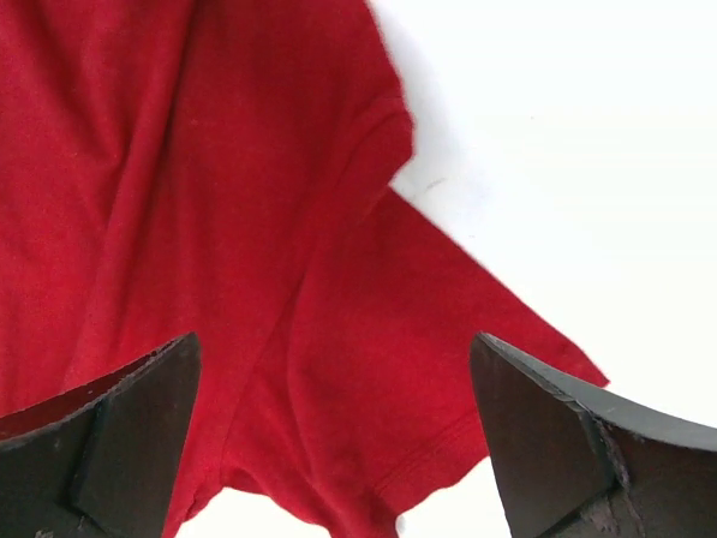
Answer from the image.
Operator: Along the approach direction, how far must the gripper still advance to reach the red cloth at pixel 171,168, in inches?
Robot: 4 inches
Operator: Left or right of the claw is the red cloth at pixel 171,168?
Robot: left
